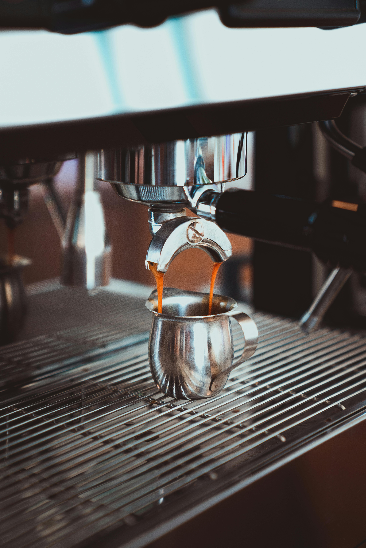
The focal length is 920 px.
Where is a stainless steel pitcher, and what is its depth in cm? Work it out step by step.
Location: (195, 342)
Edges: (186, 398), (202, 293)
Span in pixels = √((202 − 186)² + (398 − 293)²) = 106 px
Physical span ≈ 6.7 cm
Distance = focal length × physical span / span in pixels = 920 × 6.7 / 106 = 58.2 cm
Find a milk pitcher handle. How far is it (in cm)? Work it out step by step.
Location: (248, 346)
Edges: (215, 391), (252, 319)
Span in pixels = √((252 − 215)² + (391 − 319)²) = 81 px
Physical span ≈ 5.3 cm
Distance = focal length × physical span / span in pixels = 920 × 5.3 / 81 = 60.2 cm
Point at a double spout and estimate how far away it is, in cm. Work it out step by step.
Location: (187, 239)
Edges: (148, 246), (226, 236)
Span in pixels = √((226 − 148)² + (246 − 236)²) = 79 px
Physical span ≈ 4.8 cm
Distance = focal length × physical span / span in pixels = 920 × 4.8 / 79 = 55.9 cm
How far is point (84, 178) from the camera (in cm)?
78.8
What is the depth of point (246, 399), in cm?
61.2
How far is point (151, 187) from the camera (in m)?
0.534
